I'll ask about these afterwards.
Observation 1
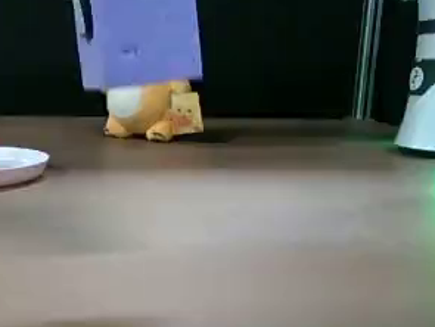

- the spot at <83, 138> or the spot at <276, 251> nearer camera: The spot at <276, 251>
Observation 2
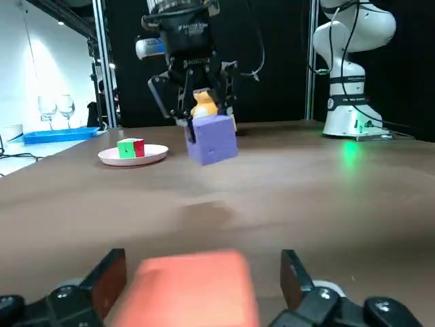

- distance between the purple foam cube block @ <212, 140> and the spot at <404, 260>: 243 millimeters
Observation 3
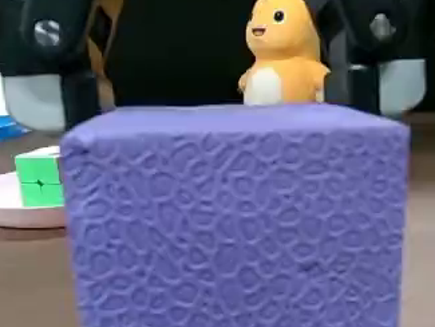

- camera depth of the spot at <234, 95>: 1330 millimeters
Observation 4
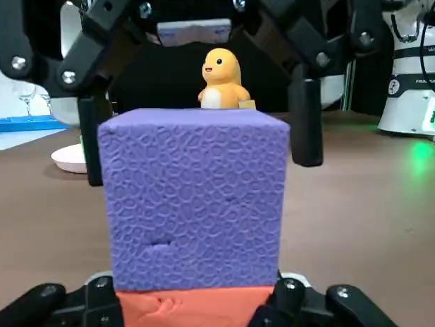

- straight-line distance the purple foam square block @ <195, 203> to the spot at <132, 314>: 47 millimeters
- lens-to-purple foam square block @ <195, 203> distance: 84 millimeters
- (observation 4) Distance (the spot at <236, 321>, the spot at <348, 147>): 556 millimeters
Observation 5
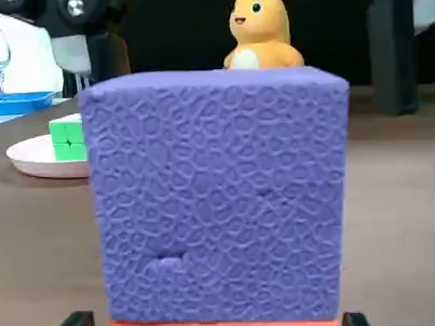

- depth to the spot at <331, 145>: 94 millimeters
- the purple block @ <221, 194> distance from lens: 99 millimeters
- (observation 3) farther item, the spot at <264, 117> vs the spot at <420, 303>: The spot at <420, 303>
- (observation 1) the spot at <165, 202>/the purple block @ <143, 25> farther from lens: The spot at <165, 202>
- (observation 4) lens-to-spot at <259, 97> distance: 1313 millimeters
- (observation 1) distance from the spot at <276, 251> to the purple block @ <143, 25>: 189 millimeters
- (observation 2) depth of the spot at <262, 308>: 204 millimeters
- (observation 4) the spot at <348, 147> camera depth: 575 millimeters
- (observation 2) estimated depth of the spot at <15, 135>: 1038 millimeters
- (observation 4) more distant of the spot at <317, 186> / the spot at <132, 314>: The spot at <317, 186>
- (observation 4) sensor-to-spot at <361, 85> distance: 1228 millimeters
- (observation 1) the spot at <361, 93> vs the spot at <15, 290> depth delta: 1295 millimeters
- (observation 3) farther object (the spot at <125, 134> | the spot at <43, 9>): The spot at <43, 9>
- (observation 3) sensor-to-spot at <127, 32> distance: 1323 millimeters
